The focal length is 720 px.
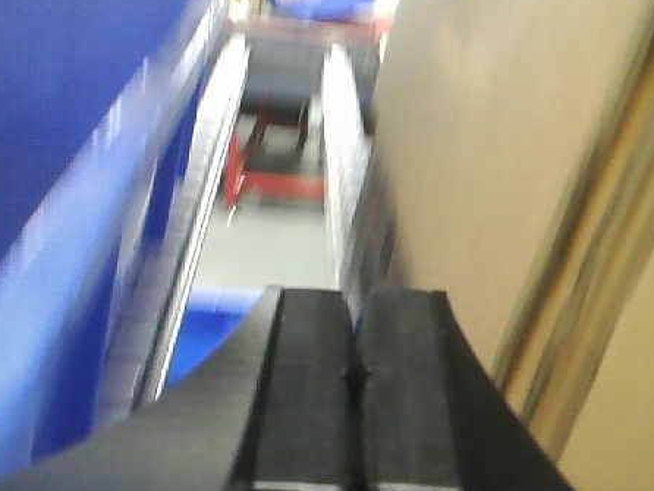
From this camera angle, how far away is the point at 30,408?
0.546ft

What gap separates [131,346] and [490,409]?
0.370 m

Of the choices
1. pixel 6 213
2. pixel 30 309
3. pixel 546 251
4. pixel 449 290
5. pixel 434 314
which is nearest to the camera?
pixel 434 314

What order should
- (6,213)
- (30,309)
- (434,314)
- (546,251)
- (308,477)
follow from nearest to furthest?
(308,477) < (434,314) < (30,309) < (546,251) < (6,213)

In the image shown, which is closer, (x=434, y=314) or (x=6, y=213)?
(x=434, y=314)

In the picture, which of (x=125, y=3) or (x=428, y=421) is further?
(x=125, y=3)

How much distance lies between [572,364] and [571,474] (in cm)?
3.1

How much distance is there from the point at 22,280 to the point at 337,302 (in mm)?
99

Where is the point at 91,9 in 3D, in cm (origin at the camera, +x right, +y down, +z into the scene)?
(-17.8, -17.9, 54.0)

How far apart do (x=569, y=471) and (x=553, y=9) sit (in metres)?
0.147

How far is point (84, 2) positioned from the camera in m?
0.537

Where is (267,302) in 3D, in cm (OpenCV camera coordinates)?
(-0.9, 0.9, 11.1)

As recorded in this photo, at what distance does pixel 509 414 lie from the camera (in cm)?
8.8

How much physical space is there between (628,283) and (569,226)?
0.093ft

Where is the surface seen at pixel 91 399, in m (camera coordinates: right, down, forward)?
(-0.098, 0.064, 0.313)

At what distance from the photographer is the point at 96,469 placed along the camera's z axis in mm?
69

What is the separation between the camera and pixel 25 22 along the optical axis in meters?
0.544

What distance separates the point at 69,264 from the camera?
190 millimetres

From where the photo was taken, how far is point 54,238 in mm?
195

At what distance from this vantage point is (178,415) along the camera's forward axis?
81 mm

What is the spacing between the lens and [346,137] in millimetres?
725

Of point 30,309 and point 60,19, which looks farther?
point 60,19
